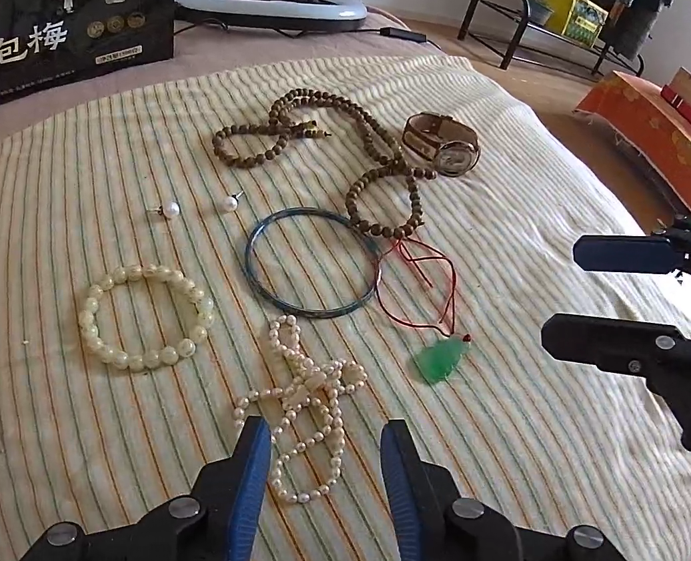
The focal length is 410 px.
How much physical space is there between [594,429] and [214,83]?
371 mm

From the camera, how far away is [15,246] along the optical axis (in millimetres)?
174

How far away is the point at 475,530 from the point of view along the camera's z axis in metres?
0.07

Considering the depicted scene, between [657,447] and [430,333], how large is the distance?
176 mm

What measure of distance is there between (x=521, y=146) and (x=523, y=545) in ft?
1.21

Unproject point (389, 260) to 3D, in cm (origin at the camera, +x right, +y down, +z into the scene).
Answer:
(2.4, -1.1, 22.6)

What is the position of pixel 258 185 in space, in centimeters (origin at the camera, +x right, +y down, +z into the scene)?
(-5.0, -5.7, 23.5)

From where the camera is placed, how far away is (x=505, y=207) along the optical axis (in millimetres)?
284

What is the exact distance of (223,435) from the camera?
147 millimetres

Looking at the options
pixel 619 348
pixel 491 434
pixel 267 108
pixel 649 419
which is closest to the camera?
pixel 619 348

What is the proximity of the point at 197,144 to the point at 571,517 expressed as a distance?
0.31m

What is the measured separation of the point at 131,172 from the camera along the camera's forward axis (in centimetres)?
22.6

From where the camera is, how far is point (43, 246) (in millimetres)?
178

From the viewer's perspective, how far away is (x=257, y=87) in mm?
315

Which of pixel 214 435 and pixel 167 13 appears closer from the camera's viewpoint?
pixel 214 435

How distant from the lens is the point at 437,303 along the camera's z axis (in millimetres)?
215

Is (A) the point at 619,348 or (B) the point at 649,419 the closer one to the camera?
(A) the point at 619,348

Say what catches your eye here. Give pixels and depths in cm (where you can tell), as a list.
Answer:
- striped cloth (487, 473): 16.0 cm
- brown bead strand (372, 138)
